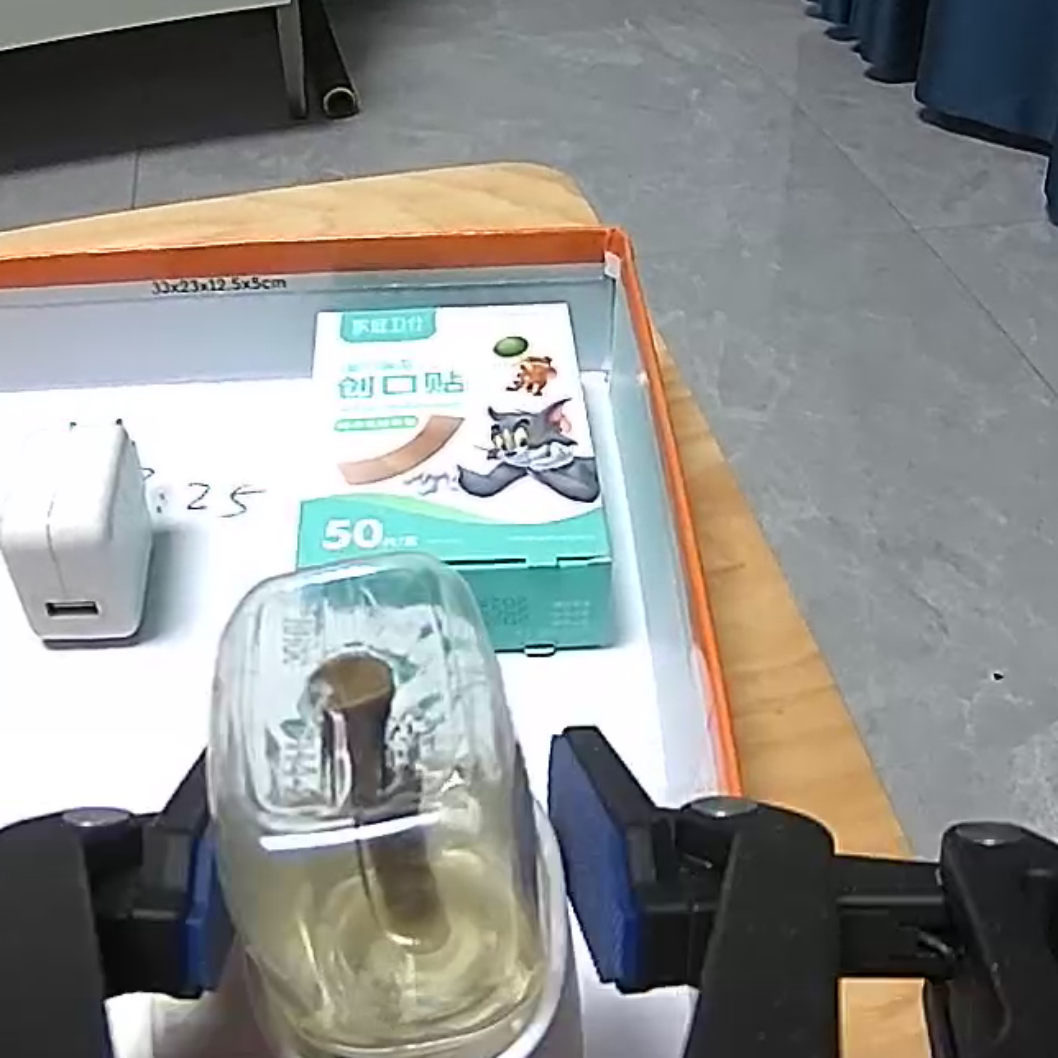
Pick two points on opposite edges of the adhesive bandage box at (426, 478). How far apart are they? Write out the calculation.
Actual span ≈ 6.2 cm
Endpoints: (331, 482), (599, 473)
Apparent span = √((599 - 331)² + (482 - 473)²) = 268 px
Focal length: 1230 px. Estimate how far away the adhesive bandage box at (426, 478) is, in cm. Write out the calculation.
Depth = focal length × actual span / apparent span = 1230 × 6.2 / 268 = 28.5 cm
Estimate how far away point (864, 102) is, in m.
1.38
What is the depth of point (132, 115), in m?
1.45
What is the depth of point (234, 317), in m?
0.35
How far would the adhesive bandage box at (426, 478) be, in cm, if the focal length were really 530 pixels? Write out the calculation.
Depth = focal length × actual span / apparent span = 530 × 6.2 / 268 = 12.3 cm
